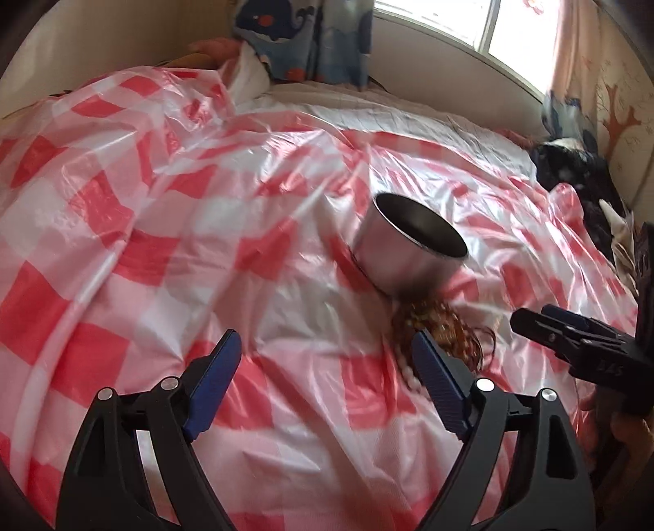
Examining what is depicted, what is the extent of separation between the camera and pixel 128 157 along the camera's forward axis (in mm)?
171

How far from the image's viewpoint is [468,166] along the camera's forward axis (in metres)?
0.498

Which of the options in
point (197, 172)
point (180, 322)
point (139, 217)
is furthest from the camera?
point (197, 172)

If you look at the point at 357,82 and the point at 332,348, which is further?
the point at 357,82

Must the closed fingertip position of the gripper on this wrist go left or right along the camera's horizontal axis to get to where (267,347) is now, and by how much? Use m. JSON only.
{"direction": "left", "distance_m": 0.037}

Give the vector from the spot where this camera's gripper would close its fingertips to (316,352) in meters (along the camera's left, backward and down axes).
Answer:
(0.006, -0.024, 0.020)

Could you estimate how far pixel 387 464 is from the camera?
95 mm

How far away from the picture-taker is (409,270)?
17.8 cm

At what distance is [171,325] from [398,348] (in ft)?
0.506

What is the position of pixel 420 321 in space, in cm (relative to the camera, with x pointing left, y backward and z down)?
(-7.1, -17.5, 4.1)

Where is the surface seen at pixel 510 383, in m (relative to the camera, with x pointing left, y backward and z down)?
(-0.155, -0.151, 0.098)

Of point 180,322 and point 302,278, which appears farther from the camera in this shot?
point 302,278

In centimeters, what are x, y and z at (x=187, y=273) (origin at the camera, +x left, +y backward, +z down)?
(10.4, -17.0, 0.5)

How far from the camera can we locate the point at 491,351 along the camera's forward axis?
0.182 meters

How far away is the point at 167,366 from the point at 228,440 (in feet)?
0.184

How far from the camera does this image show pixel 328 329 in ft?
0.549

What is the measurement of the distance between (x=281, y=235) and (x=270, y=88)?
0.734 meters

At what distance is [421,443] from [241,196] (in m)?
0.252

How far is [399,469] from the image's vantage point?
93mm

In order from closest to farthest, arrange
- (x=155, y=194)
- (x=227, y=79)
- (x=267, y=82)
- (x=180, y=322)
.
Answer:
(x=180, y=322), (x=155, y=194), (x=227, y=79), (x=267, y=82)

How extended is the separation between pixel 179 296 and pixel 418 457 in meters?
0.182

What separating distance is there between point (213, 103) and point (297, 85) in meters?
0.422

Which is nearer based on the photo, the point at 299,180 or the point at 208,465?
the point at 208,465

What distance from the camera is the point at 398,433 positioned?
0.110 metres

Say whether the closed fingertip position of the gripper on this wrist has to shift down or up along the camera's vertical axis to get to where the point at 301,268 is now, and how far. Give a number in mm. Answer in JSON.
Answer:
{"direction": "up", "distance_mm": 34}

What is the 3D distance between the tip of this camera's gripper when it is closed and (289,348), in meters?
0.037

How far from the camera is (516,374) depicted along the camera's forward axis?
0.159 metres
